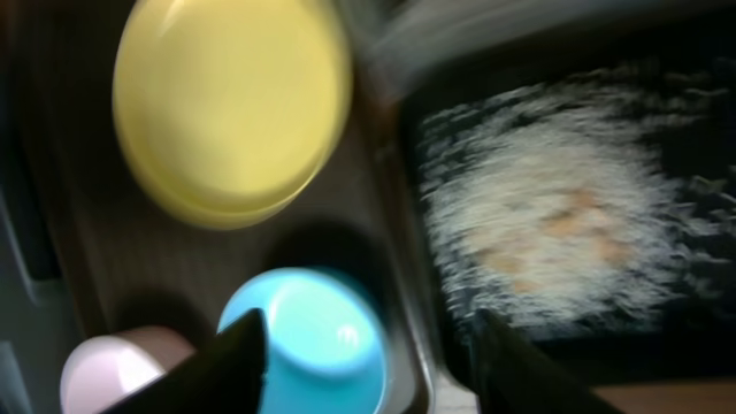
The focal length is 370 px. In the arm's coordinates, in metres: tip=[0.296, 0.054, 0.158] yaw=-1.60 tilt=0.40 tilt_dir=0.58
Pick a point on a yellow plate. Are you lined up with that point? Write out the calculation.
Yellow plate: pixel (231, 84)
Going straight down, the gripper lands at: (423, 231)
Offset right in the image ≈ -0.146 m
Offset up in the image ≈ 0.106 m
Image right, in the arm's axes = (cos(yaw), sin(yaw)) = (cos(-1.60), sin(-1.60)) = (-0.029, -1.000)
Image up, in the arm's axes = (-sin(yaw), cos(yaw)) = (1.000, -0.029)
Move = offset right * image right + offset up * image up = -0.146 * (-0.029, -1.000) + 0.106 * (1.000, -0.029) = (0.110, 0.143) m
Goal = tip + move = (0.296, 0.054) + (0.110, 0.143) = (0.406, 0.197) m
Distance to move = sqrt(0.110^2 + 0.143^2) = 0.180 m
Lined up (within 0.02 m)? 0.180 >= 0.02, so no
